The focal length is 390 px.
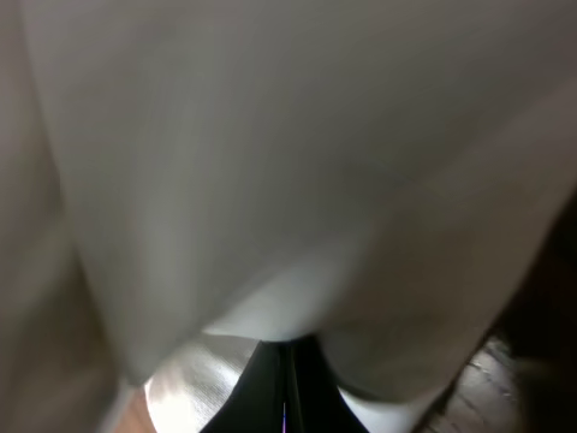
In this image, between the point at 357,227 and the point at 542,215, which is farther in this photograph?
the point at 357,227

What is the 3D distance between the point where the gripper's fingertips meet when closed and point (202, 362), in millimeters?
49

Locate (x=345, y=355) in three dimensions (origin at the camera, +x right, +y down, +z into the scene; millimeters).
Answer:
(14, 34, 95)

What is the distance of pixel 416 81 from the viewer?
7.1cm

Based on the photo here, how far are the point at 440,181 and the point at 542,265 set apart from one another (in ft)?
0.072

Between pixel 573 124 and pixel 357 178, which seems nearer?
pixel 573 124

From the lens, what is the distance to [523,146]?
2.57 inches

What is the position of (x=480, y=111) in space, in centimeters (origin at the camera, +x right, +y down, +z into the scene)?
(3.3, -1.8, 6.7)

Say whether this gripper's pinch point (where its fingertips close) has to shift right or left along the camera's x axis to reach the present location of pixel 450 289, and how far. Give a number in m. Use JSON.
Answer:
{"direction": "right", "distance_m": 0.033}

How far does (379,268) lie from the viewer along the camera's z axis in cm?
8.5

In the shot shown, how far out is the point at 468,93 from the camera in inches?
2.64

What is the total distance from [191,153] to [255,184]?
0.022m

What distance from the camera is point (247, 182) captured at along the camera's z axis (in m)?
0.096

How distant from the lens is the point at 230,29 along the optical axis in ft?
0.286

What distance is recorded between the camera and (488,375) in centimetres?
6.8

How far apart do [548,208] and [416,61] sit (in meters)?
0.034

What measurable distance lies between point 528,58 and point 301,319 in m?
0.073

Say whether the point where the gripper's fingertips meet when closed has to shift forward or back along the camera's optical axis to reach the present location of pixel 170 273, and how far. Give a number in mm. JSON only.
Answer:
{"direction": "forward", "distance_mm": 28}

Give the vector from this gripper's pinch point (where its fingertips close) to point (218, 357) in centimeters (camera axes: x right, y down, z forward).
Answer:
(-2.2, 1.2, 3.2)

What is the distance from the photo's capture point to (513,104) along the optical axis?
0.064 m

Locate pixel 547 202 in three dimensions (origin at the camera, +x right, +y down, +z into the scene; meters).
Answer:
(0.043, -0.002, 0.064)

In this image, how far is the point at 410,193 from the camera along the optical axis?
77mm

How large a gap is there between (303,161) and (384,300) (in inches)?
1.40

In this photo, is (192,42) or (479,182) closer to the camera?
(479,182)

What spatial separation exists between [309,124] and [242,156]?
2.0 centimetres
